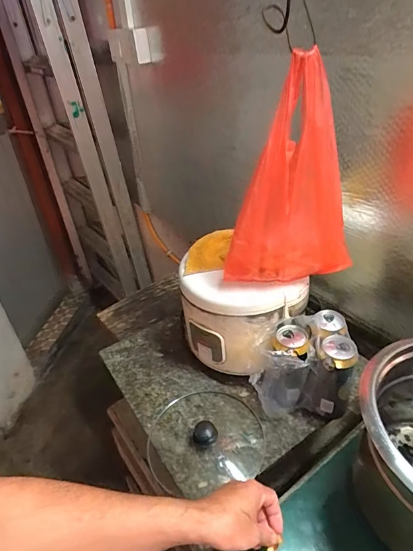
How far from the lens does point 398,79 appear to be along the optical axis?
602 mm

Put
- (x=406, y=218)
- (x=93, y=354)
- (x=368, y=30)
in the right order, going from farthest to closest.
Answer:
(x=93, y=354) > (x=406, y=218) > (x=368, y=30)

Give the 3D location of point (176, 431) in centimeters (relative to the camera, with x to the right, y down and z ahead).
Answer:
(-5.7, 29.9, 71.1)

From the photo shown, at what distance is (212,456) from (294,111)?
57.7cm

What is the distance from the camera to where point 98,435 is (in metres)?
1.633

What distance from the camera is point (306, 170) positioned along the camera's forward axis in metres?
0.543

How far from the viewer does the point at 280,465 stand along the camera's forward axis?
0.820m

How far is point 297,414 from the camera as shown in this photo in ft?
2.330

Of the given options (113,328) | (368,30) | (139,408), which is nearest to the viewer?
(368,30)

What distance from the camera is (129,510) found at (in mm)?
392

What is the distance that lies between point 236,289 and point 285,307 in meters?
0.098

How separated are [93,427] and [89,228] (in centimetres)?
99.8

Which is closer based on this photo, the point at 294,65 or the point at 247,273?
the point at 294,65

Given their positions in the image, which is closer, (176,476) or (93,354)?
(176,476)

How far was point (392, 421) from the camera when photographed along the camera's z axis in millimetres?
624

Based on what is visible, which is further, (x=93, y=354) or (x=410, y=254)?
(x=93, y=354)

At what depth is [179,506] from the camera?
421 millimetres

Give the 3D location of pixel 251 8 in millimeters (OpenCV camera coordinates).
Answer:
(96, -562, 781)

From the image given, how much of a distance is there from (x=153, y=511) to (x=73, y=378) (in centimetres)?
155.4

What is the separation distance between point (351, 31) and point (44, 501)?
0.780 m

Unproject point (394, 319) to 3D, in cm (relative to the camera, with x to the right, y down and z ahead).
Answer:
(42.4, 9.9, 83.4)

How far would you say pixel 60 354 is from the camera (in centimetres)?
194.1

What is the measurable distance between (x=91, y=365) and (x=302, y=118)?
1.676 meters
